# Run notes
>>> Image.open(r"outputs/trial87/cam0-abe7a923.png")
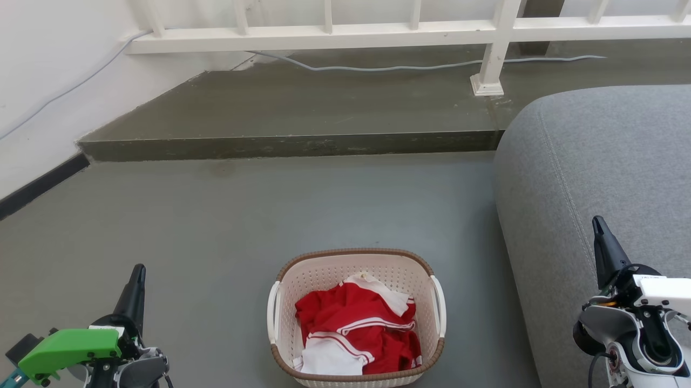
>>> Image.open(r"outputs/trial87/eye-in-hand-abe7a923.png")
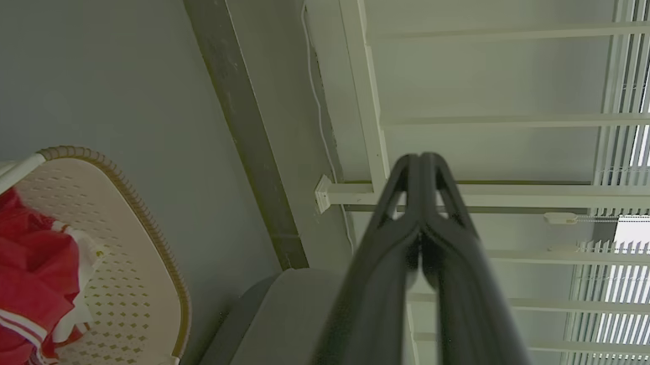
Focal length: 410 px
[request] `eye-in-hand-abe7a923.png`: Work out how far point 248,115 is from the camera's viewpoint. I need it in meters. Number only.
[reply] 0.807
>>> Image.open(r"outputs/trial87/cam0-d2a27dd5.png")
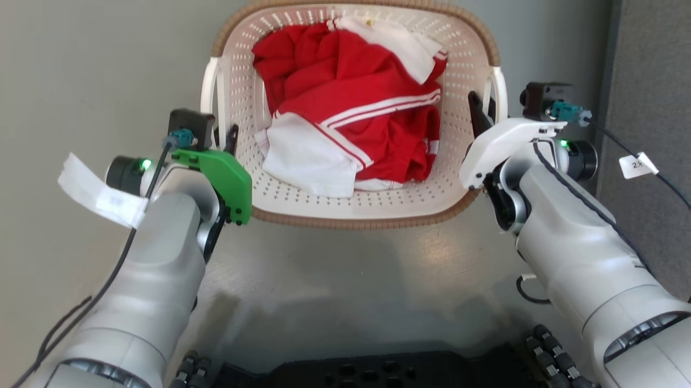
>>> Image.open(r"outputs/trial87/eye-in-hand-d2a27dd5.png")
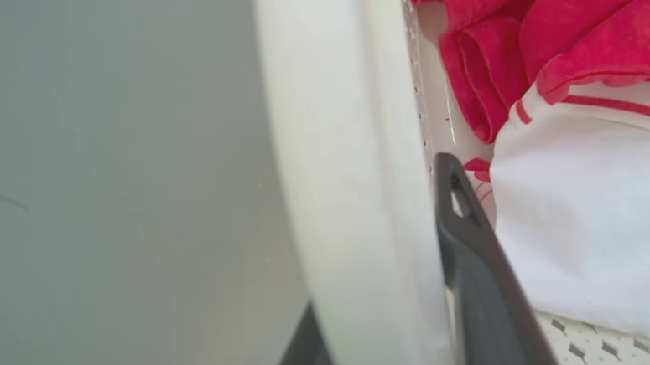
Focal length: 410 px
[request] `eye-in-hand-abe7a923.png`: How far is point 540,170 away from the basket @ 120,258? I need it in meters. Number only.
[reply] 1.020
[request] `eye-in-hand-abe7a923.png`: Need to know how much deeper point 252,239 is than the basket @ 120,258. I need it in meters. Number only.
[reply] 0.412
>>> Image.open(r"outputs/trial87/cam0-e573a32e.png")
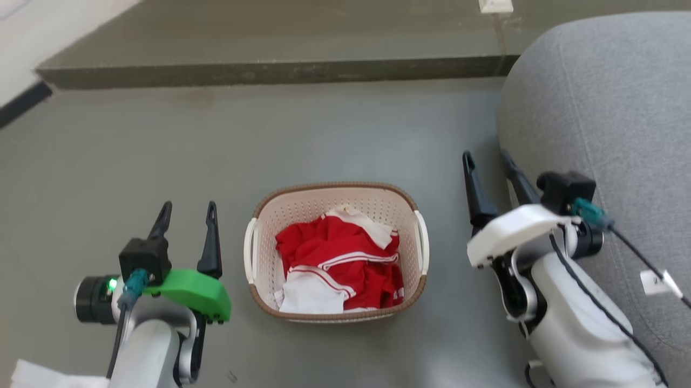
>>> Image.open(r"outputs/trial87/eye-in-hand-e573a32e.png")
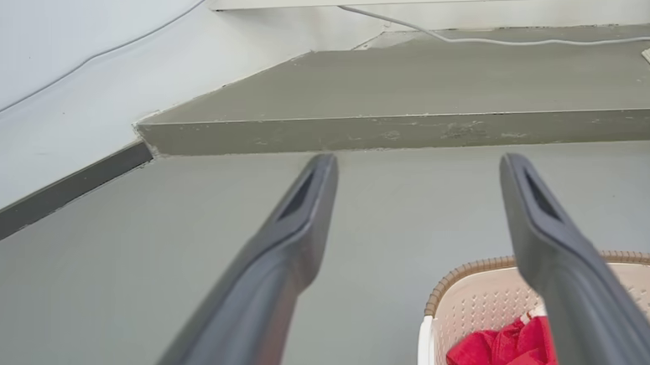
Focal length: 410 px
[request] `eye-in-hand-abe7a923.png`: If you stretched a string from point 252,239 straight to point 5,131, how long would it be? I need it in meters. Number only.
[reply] 0.517
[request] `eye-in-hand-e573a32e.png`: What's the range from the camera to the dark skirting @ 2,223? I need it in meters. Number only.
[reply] 0.749
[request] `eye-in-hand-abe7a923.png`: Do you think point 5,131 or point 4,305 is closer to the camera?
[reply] point 4,305
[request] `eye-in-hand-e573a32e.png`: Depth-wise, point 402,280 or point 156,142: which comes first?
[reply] point 402,280
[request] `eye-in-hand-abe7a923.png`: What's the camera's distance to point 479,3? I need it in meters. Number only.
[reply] 0.891
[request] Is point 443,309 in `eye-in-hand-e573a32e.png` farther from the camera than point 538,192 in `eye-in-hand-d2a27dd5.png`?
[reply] Yes
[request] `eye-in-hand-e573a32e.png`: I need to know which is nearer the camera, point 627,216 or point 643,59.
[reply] point 627,216
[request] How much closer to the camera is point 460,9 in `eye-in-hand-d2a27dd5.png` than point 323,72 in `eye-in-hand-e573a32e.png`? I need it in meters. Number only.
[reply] 0.701
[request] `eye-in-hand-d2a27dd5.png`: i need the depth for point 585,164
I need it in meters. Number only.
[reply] 0.115
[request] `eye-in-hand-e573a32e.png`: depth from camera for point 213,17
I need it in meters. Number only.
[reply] 0.750
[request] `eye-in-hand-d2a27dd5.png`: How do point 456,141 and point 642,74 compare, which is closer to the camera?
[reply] point 642,74
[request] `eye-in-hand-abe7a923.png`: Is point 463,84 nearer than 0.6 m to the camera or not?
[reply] No
